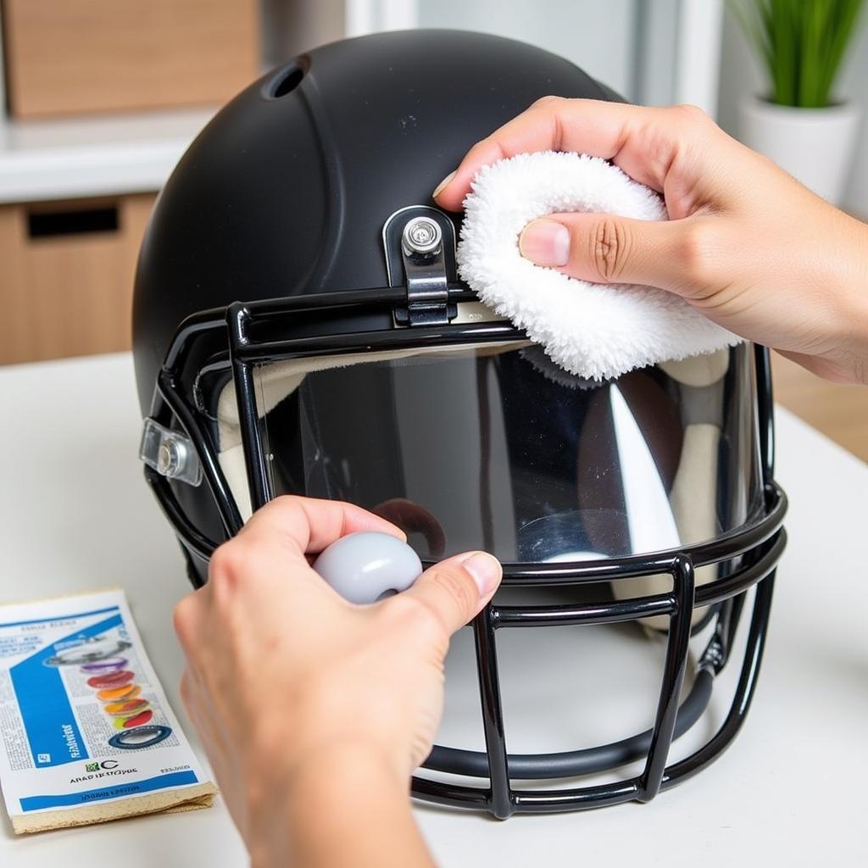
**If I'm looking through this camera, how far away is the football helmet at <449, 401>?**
About 68.5 cm

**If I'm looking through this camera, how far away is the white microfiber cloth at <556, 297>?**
About 66.7 cm

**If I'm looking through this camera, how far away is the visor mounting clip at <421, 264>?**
About 68.2 cm

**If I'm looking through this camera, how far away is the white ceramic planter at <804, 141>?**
About 181.2 cm

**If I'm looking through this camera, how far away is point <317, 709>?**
About 52.2 cm

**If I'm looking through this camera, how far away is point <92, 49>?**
About 153.4 cm

